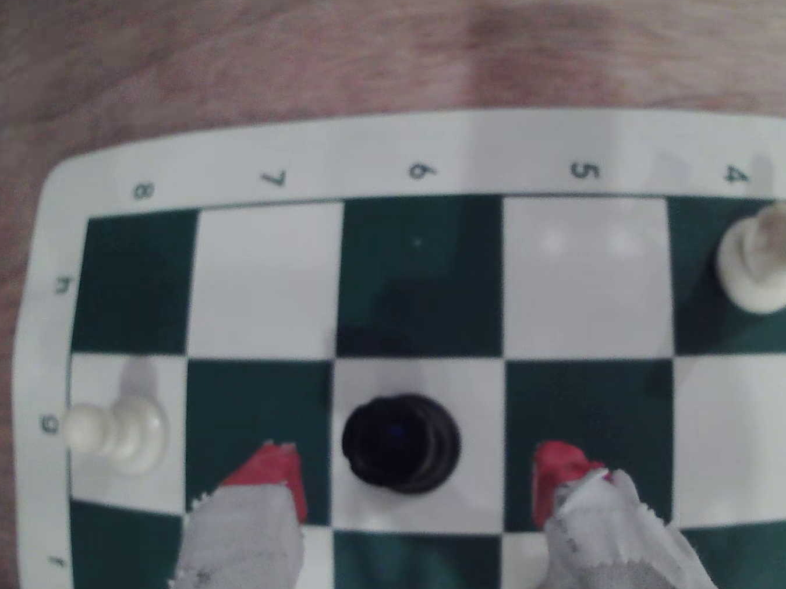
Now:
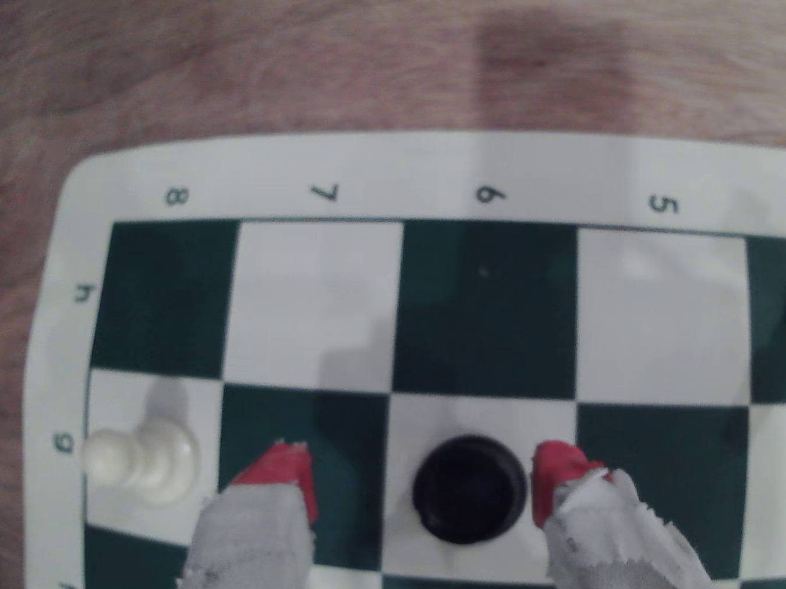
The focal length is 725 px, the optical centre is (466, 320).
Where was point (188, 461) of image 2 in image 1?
[158, 433]
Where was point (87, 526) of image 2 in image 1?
[72, 501]
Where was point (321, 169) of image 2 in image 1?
[270, 157]
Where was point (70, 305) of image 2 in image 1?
[52, 297]
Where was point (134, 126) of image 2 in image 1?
[103, 129]
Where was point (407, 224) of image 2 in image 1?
[346, 203]
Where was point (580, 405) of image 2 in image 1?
[508, 363]
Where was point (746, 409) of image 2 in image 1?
[670, 361]
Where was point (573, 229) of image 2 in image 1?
[499, 199]
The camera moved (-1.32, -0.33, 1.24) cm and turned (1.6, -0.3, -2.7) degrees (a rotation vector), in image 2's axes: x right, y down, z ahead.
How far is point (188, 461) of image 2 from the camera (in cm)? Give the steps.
Same point in image 1: (158, 433)
Lens distortion: too large to triangulate
Estimated depth ≈ 14.1 cm
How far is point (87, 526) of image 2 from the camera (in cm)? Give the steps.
Same point in image 1: (72, 501)
Lens distortion: too large to triangulate
Estimated depth ≈ 14.3 cm
